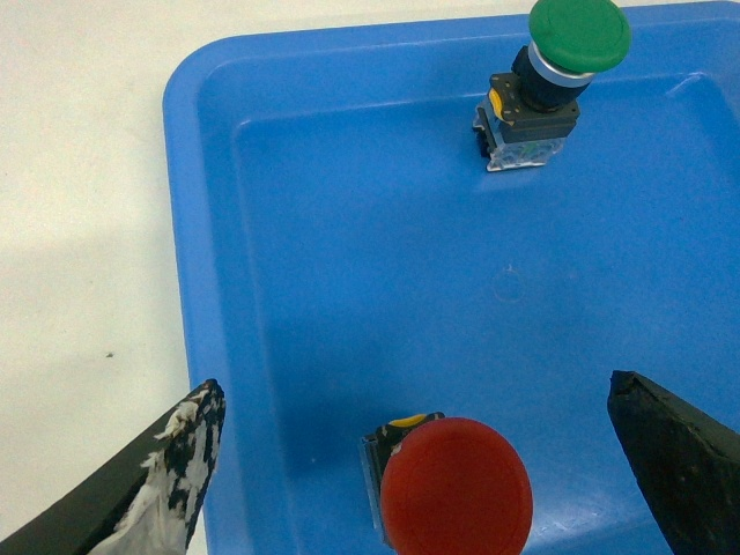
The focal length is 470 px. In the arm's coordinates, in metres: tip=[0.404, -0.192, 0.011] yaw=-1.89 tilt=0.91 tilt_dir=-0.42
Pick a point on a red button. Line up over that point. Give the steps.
Red button: pixel (453, 489)
Where the gripper would land: (386, 425)
Offset right in the image ≈ 0.011 m
Offset up in the image ≈ -0.018 m
Image right, in the arm's axes = (cos(yaw), sin(yaw)) = (cos(-1.89), sin(-1.89)) = (-0.314, -0.949)
Image up, in the arm's axes = (-sin(yaw), cos(yaw)) = (0.949, -0.314)
Move = offset right · image right + offset up · image up = 0.011 · (-0.314, -0.949) + (-0.018) · (0.949, -0.314) = (-0.021, -0.005) m
Goal = tip + move = (0.404, -0.192) + (-0.021, -0.005) = (0.383, -0.197) m
Distance to move = √((-0.021)² + (-0.005)²) = 0.022 m
Lined up already (within 0.02 m)? 0.022 ≥ 0.02, so no
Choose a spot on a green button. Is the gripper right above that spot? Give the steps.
Green button: pixel (578, 32)
Where the gripper would land: (386, 425)
Offset right in the image ≈ 0.069 m
Offset up in the image ≈ 0.133 m
Image right, in the arm's axes = (cos(yaw), sin(yaw)) = (cos(-1.89), sin(-1.89)) = (-0.314, -0.949)
Image up, in the arm's axes = (-sin(yaw), cos(yaw)) = (0.949, -0.314)
Move = offset right · image right + offset up · image up = 0.069 · (-0.314, -0.949) + 0.133 · (0.949, -0.314) = (0.105, -0.107) m
Goal = tip + move = (0.404, -0.192) + (0.105, -0.107) = (0.509, -0.299) m
Distance to move = √(0.105² + (-0.107)²) = 0.150 m
Lined up (within 0.02 m)? 0.150 ≥ 0.02, so no
